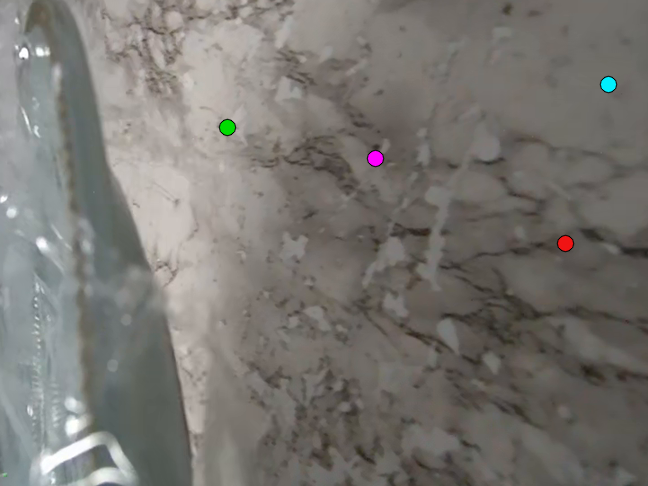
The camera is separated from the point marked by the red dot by 16.0cm.
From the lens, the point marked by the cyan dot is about 15.6cm away.
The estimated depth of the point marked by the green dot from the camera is 27.8cm.
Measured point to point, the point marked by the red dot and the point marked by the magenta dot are 6.5cm apart.
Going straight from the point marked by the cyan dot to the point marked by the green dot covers 16.2cm.
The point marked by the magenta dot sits 20.6cm from the camera.
